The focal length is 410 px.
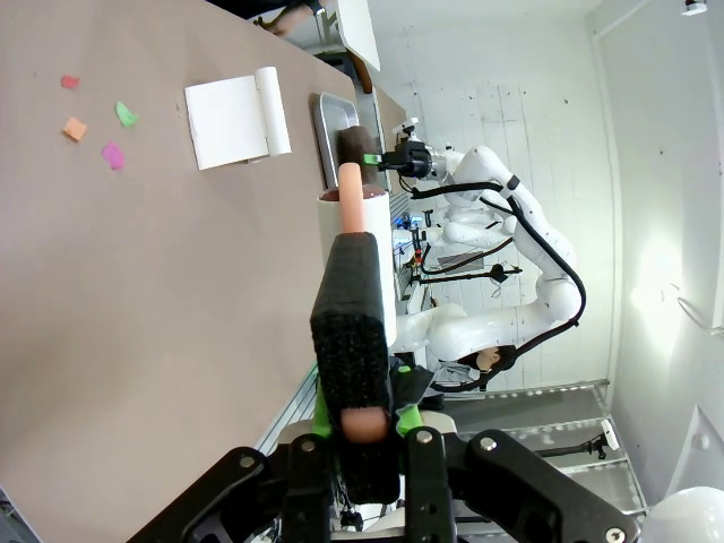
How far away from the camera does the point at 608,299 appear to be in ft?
12.30

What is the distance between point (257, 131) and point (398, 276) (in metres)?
1.96

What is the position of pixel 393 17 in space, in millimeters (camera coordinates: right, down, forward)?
(221, -2581, 3240)

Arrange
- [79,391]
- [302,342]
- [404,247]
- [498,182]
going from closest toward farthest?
1. [79,391]
2. [302,342]
3. [498,182]
4. [404,247]

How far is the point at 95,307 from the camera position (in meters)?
0.28

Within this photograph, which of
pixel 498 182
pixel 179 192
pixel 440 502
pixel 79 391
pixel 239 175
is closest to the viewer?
pixel 440 502

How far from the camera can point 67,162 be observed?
25.5 cm

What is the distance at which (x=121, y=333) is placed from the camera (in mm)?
312

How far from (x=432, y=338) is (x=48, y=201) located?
3.264 ft

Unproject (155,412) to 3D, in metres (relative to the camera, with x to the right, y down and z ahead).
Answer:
(-0.202, 0.113, 0.339)

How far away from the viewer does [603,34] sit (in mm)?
2751

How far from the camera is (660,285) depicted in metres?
2.71

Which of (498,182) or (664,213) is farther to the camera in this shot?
(664,213)

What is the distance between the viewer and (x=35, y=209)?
22.7 cm

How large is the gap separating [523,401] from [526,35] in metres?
3.77

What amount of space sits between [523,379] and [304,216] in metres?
4.17

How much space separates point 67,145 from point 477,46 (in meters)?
3.98

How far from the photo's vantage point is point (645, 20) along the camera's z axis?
6.589 feet

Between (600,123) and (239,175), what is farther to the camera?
(600,123)

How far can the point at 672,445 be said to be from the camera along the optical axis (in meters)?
2.43

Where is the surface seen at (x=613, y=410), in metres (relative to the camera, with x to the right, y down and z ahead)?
(2.684, 1.292, 3.824)

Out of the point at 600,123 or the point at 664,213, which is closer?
the point at 664,213

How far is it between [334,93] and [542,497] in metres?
1.04
